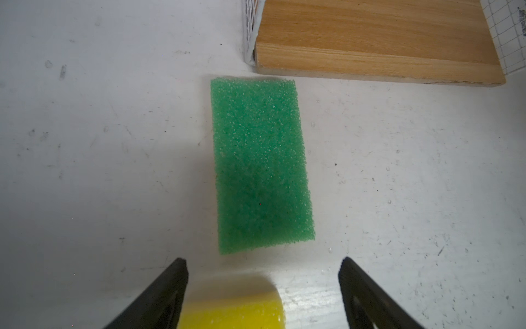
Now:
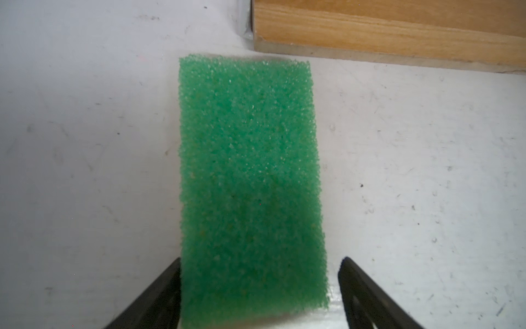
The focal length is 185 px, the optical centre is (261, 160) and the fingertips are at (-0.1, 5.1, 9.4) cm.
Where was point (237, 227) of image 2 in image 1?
[252, 187]
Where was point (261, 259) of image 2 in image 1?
[269, 208]
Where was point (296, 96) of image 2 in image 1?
[287, 102]
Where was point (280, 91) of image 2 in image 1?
[276, 99]
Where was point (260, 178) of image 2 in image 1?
[266, 156]
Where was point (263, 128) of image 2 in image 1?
[266, 123]
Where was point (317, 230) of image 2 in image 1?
[305, 189]
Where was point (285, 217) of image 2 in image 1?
[283, 181]
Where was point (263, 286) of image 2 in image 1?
[271, 225]
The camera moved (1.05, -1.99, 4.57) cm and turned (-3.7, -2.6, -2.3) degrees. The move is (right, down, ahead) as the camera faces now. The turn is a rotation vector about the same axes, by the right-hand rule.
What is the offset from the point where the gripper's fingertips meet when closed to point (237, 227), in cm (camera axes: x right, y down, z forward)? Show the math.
Match in image 1: (252, 187)
Lens distortion: small
Corrected for the turn = (252, 187) rotated by (3.7, 2.6, 2.3) degrees = (260, 175)
Shift in y = 175 − 227 = -52 px
Pixels from centre = 175 − 160 = 15 px
Depth = (focal length × move down − pixels from centre × move ahead) / shift = (185 × (-1.99) − 15 × 4.57) / (-52) = (-368.15 − 68.55) / (-52) = -436.7 / (-52) = 8.4 cm
Right of the camera ≈ -1.1 cm
Down from the camera ≈ 2.8 cm
Offset = (right, down, depth) − fingertips = (-1.1, 2.8, 8.4) − (-0.1, 5.1, 9.4) = (-1.0, -2.3, -1.0) cm
Would the fingertips close on that exact spot? no
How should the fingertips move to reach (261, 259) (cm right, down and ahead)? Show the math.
Match in image 1: (269, 208)
Lens distortion: small
Corrected for the turn = (269, 208) rotated by (3.7, 2.6, 2.3) degrees = (276, 196)
Shift in y = 196 − 259 = -63 px
Pixels from centre = 196 − 160 = 36 px
Depth = (focal length × move down − pixels from centre × move ahead) / shift = (185 × (-1.99) − 36 × 4.57) / (-63) = (-368.15 − 164.52) / (-63) = -532.67 / (-63) = 8.5 cm
Right of the camera ≈ 0.0 cm
Down from the camera ≈ 4.2 cm
Offset = (right, down, depth) − fingertips = (0.0, 4.2, 8.5) − (-0.1, 5.1, 9.4) = (0.1, -0.9, -0.9) cm
Would the fingertips close on that exact spot? maybe
